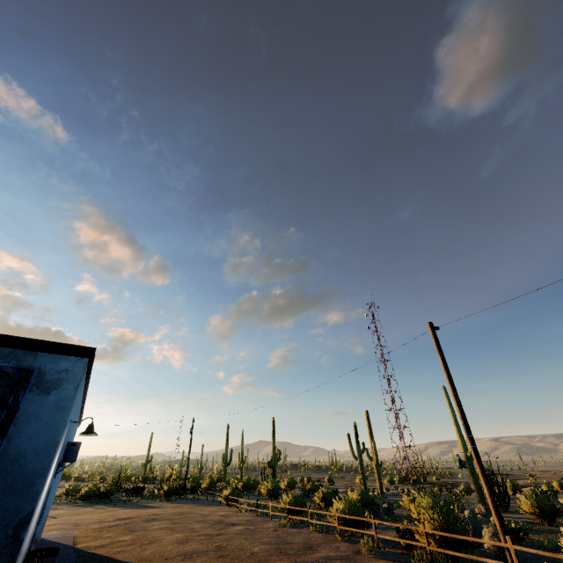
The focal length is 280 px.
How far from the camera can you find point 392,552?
11.0 meters

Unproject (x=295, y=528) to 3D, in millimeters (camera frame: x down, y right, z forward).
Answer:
(13854, 766, 15805)

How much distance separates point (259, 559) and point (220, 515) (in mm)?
14087

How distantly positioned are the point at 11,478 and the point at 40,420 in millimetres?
994

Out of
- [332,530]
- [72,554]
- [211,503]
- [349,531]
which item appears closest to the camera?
[72,554]

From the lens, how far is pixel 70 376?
6.51 metres

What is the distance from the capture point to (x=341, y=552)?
10.6m

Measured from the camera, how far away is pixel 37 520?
7.06m

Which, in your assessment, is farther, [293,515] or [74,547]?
[293,515]

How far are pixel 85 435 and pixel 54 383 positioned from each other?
2182 millimetres

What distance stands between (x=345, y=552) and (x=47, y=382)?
11.9 m

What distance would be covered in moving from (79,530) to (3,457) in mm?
15622

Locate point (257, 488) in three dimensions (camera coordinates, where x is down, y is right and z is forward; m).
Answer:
(27.46, -3.21, 37.31)

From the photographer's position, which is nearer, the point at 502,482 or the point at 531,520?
the point at 531,520

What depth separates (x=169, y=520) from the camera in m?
17.9

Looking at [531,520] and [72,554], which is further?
[531,520]

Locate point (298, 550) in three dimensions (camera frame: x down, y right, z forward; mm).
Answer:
(10300, 657, 10789)

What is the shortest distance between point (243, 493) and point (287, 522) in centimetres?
2670

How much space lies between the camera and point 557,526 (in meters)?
17.7

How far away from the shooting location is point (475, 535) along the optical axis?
1259 cm

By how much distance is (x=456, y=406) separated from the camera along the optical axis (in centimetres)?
987

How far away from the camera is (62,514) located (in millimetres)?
22328

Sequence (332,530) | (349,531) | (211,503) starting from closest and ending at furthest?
1. (349,531)
2. (332,530)
3. (211,503)
